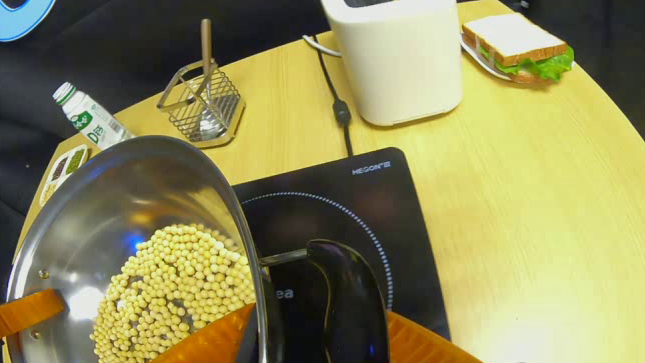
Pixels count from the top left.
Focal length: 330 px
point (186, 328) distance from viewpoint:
185 millimeters
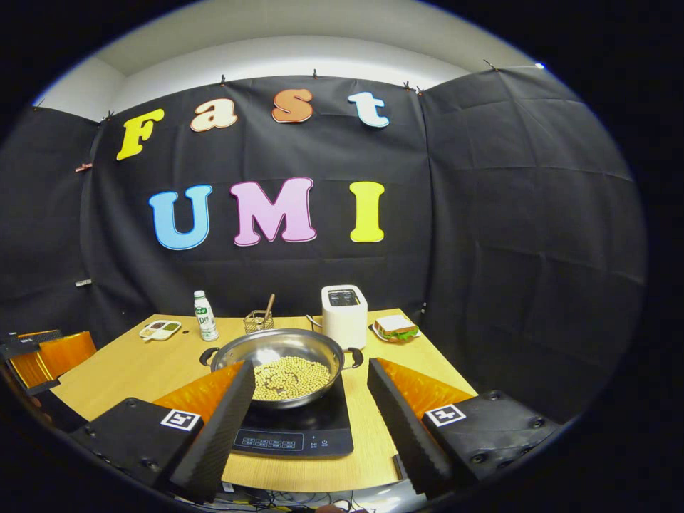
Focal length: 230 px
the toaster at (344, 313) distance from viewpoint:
628 millimeters
